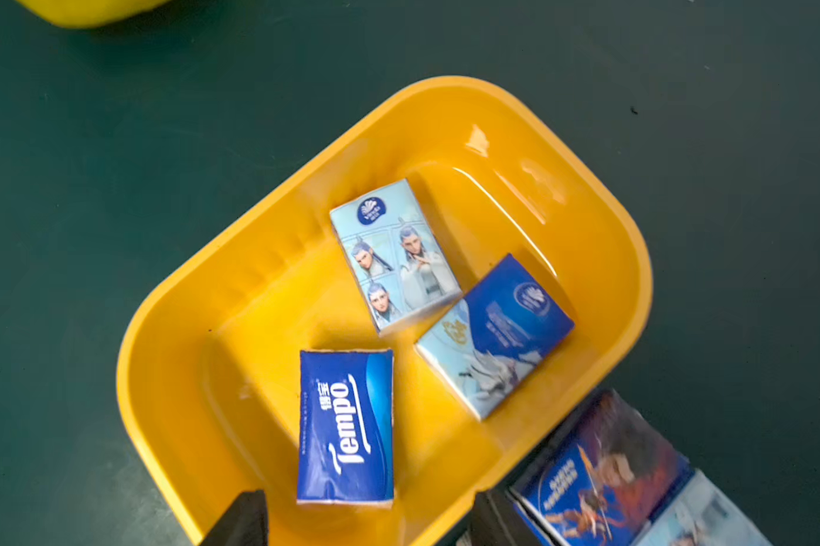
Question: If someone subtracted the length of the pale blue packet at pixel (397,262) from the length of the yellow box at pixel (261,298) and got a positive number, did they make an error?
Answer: no

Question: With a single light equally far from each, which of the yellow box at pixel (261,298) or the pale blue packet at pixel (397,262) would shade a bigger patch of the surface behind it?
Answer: the yellow box

